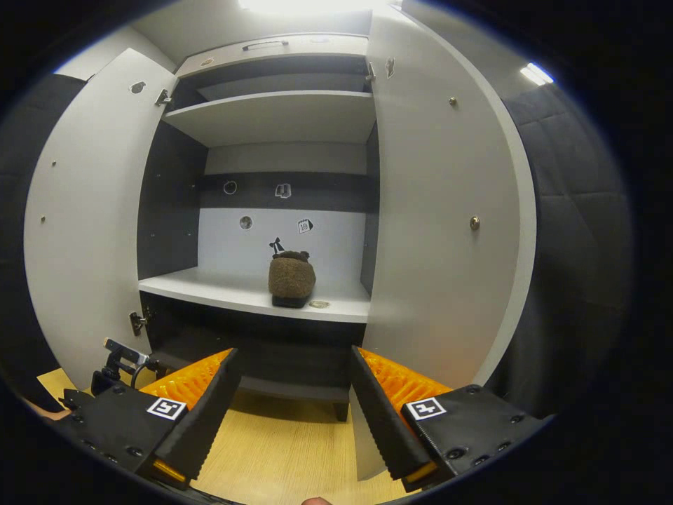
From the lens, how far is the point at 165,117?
313 mm

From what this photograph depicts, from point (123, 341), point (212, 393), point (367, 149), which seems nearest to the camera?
point (212, 393)

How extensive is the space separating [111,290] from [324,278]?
518 millimetres

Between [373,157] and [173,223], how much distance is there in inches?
20.79

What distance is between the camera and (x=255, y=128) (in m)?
0.464

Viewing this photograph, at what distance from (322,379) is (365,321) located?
183 mm

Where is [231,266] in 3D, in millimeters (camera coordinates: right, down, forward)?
(-303, 47, 598)

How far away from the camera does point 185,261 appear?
518mm

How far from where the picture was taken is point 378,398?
3.26 inches

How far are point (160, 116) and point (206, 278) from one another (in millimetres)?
481

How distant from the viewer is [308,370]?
0.417m

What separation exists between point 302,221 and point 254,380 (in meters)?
0.456

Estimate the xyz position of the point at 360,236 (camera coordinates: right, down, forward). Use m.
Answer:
(0.067, -0.048, 0.607)

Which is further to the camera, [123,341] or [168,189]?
[168,189]

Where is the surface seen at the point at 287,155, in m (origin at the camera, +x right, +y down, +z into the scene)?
(-0.131, -0.318, 0.576)

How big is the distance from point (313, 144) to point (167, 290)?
0.569 meters

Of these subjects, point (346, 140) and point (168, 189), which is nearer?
point (168, 189)

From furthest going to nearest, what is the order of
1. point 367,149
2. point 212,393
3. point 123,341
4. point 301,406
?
point 367,149 > point 301,406 > point 123,341 > point 212,393

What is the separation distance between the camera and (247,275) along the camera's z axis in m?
0.564

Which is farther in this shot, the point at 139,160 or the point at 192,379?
the point at 139,160

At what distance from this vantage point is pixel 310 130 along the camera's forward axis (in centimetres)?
49.9

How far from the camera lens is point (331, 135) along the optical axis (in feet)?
1.725

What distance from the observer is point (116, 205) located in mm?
247
